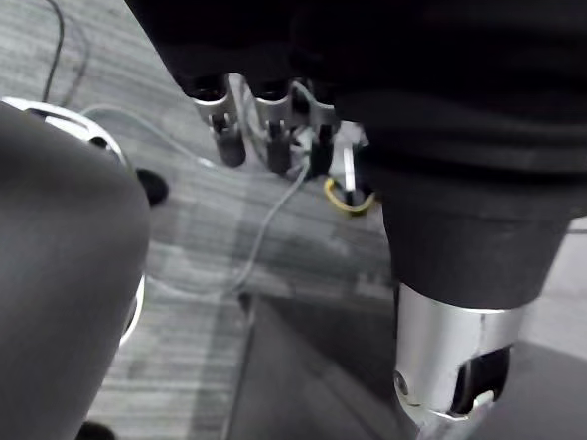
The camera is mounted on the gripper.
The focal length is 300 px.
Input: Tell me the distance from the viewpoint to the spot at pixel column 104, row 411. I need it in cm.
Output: It's 54.2 cm away.
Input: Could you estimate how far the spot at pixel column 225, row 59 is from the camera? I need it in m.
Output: It's about 0.090 m away.
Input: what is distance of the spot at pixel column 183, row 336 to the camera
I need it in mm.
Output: 597 mm from the camera.
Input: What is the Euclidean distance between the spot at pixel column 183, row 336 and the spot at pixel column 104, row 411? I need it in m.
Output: Roughly 0.175 m.
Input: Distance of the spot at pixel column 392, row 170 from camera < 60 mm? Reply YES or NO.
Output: NO.
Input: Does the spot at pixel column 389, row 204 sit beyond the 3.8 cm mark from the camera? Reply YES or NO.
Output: YES.
